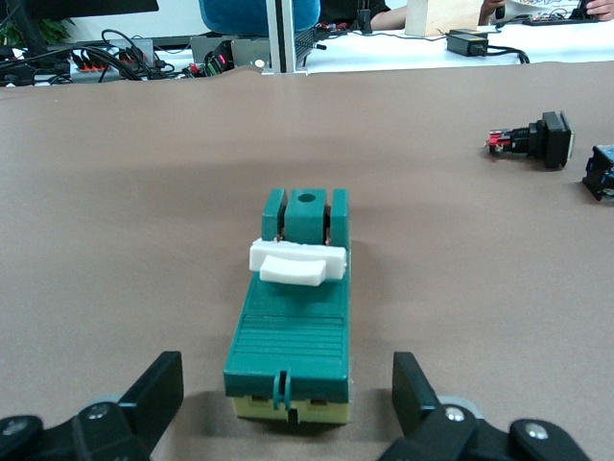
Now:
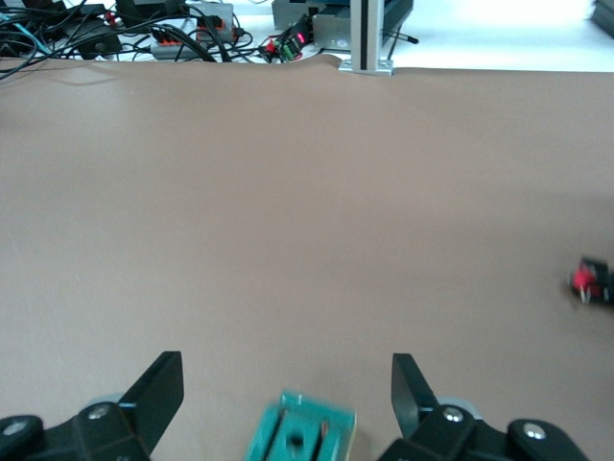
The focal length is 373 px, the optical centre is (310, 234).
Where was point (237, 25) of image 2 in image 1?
[157, 59]
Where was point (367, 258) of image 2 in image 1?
[323, 158]
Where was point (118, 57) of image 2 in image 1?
[34, 84]
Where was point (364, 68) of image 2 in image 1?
[283, 71]
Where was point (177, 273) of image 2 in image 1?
[141, 187]
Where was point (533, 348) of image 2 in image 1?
[474, 181]
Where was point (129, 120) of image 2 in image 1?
[58, 114]
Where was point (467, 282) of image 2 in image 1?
[410, 159]
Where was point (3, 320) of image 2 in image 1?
out of view
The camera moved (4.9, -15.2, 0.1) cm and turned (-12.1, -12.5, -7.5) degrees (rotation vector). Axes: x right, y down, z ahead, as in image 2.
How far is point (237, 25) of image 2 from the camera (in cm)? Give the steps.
Match in image 1: (157, 59)
Lens distortion: small
Corrected for the turn = (157, 59) rotated by (12.1, 12.5, 7.5) degrees = (262, -50)
Disparity in y = -50 - 25 = -75 px
Pixels from centre = -50 - 234 = -284 px
Depth = (focal length * move down - pixels from centre * move ahead) / disparity = (373 * (-15.2) - (-284) * 0.1) / (-75) = (-5669.6 - (-28.4)) / (-75) = -5641.2 / (-75) = 75.2 cm
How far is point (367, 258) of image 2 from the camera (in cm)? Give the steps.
Match in image 1: (323, 158)
Lens distortion: small
Corrected for the turn = (323, 158) rotated by (12.1, 12.5, 7.5) degrees = (427, 75)
Disparity in y = 75 - 258 = -183 px
Pixels from centre = 75 - 234 = -159 px
Depth = (focal length * move down - pixels from centre * move ahead) / disparity = (373 * (-15.2) - (-159) * 0.1) / (-183) = (-5669.6 - (-15.9)) / (-183) = -5653.7 / (-183) = 30.9 cm
